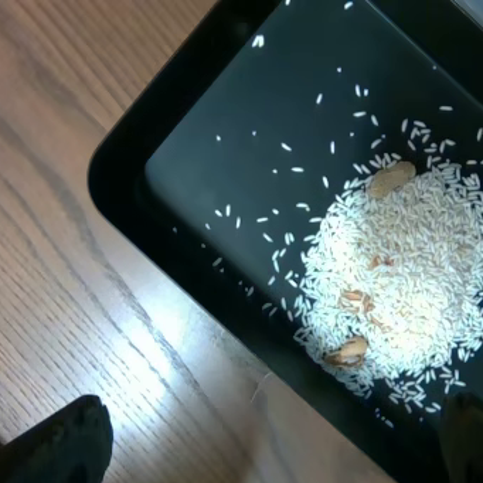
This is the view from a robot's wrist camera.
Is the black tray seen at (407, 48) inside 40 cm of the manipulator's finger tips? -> Yes
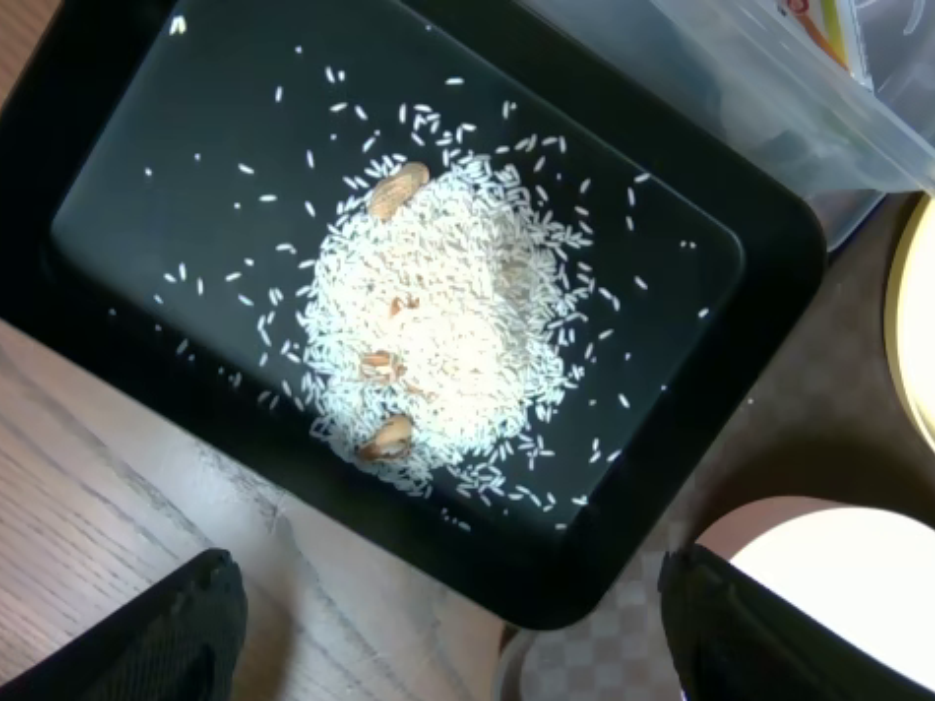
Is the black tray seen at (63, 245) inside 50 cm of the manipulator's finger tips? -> Yes
